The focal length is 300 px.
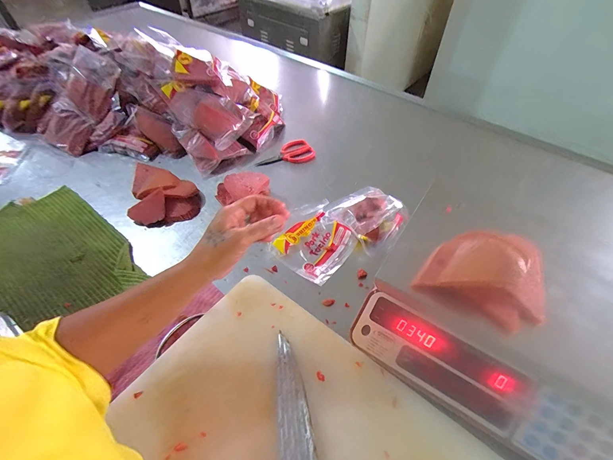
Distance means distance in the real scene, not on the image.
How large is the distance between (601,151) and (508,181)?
6.260ft

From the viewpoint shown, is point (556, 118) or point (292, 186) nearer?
point (292, 186)

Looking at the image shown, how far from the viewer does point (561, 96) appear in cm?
194.6

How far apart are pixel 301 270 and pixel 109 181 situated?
502mm

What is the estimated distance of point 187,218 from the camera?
0.625m

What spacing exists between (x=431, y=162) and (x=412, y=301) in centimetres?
44.0

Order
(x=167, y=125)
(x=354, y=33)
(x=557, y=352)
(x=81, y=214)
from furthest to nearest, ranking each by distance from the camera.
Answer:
(x=354, y=33) → (x=167, y=125) → (x=81, y=214) → (x=557, y=352)

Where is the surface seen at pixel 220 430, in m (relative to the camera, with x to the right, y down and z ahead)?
(-0.105, 0.245, 0.366)

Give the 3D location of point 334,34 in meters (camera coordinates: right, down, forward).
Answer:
(0.165, -1.143, 1.755)

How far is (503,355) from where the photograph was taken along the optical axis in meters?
0.360

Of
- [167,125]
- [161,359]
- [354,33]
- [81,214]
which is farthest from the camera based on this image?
[354,33]

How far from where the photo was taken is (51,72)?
2.495 ft

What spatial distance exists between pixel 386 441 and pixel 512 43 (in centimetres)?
243.3

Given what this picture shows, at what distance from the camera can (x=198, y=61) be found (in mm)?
759

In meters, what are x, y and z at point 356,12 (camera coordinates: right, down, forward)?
(0.271, -1.188, 1.634)

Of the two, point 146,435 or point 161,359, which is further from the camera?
point 161,359

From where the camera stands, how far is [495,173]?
710 millimetres

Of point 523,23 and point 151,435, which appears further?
point 523,23

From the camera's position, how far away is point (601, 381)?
0.320 metres

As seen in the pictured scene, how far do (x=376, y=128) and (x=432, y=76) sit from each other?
185.1 cm

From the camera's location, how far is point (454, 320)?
0.384 m

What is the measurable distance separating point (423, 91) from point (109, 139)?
234.8cm

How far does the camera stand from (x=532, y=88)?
1.997 meters
